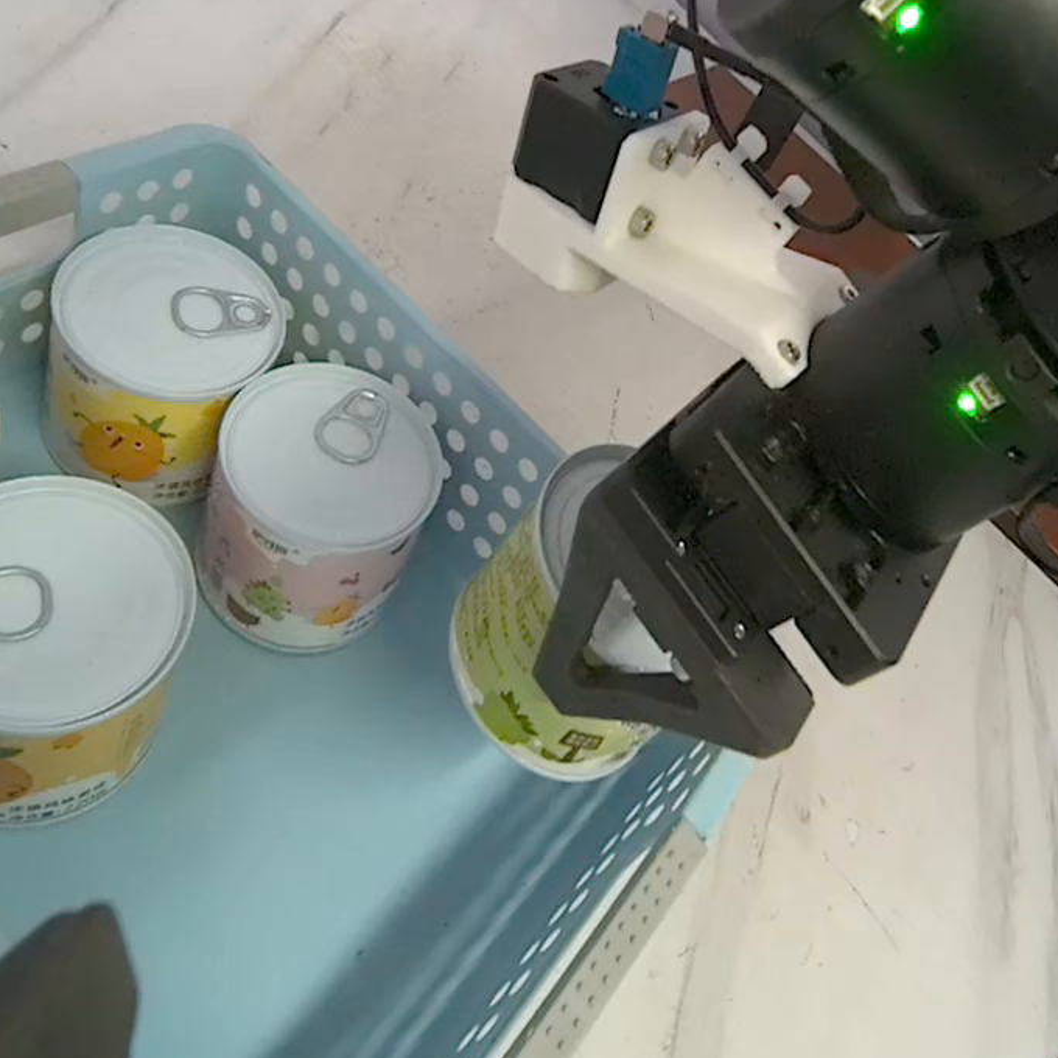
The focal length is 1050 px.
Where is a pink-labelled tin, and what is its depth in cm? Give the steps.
Position in the image: (322, 456)
Opposite edges: (214, 483), (418, 534)
Size in the image = √((418 - 214)² + (534 - 483)²) = 210 px
Physical size ≈ 6.6 cm
Distance from the camera = focal length × physical size / size in the image = 1050 × 6.6 / 210 = 33.0 cm
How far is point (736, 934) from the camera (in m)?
0.388
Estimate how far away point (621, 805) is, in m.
0.384
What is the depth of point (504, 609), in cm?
30.5
